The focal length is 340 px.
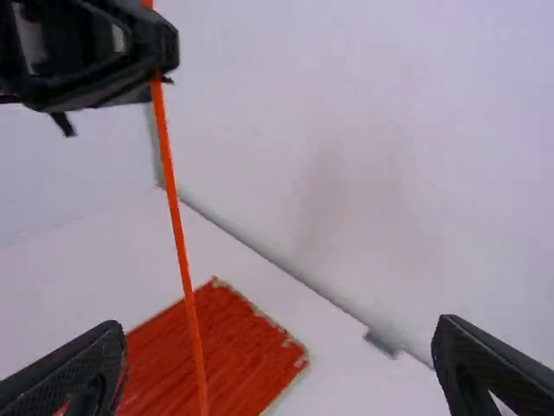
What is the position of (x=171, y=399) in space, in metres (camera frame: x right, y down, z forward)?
(-0.157, 0.277, 0.496)

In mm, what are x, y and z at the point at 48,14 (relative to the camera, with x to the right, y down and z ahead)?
(-98, -84, 143)

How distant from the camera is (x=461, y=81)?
1.335ft

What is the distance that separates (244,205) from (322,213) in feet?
0.738

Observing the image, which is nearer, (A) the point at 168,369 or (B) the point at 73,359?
(B) the point at 73,359

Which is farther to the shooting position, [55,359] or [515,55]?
[515,55]

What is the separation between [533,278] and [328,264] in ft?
1.104

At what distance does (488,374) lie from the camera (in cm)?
7.1

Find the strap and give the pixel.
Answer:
(176, 233)

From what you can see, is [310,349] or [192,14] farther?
[192,14]

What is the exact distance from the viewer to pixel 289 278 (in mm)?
732

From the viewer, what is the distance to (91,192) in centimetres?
85.2

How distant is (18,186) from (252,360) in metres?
0.618

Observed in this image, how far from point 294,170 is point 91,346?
584 mm

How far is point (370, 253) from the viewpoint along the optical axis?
1.962 feet

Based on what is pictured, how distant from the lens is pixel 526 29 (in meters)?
0.350

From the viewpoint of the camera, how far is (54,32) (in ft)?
0.482

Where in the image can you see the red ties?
[235,350]

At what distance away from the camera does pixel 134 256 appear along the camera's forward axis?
75.2 cm
